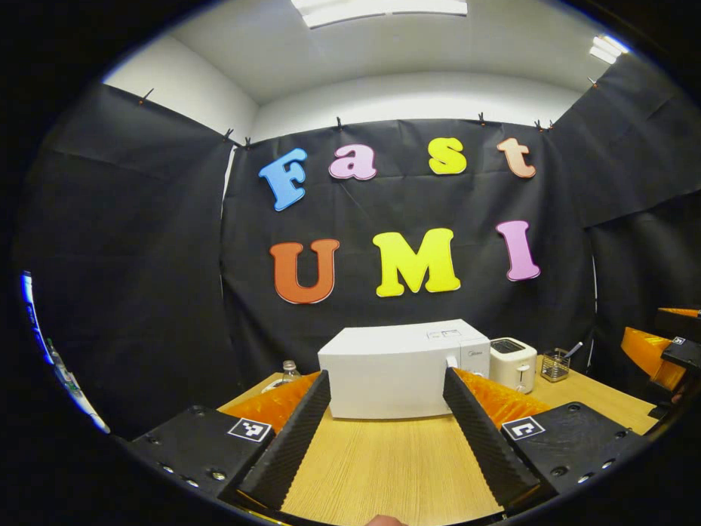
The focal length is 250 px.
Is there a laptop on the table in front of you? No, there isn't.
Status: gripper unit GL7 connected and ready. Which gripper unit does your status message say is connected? GL7
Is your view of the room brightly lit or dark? Brightly lit, with ceiling lights.
What distance separates the spot at pixel (198, 287) from the white microwave seen at (393, 372)? 32.6 in
Please tell me whether the spot at pixel (376, 212) or the white microwave seen at (393, 372) is farther from the camera. the spot at pixel (376, 212)
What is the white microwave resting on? The white microwave is on a light wooden table.
